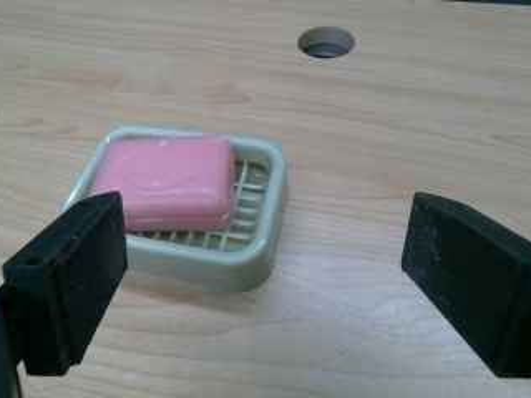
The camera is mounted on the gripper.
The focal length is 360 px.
I'd like to know the width of the pink soap bar. No need to be exact. Say it as you would aloud. Five centimetres.
Can you estimate how far the soap dish at (224, 259) is from the pink soap bar at (168, 173)? No need to be exact. Say it as you would aloud. Six centimetres.
Roughly how long would you say the pink soap bar is? No need to be exact. Say it as you would aloud. Eight centimetres.
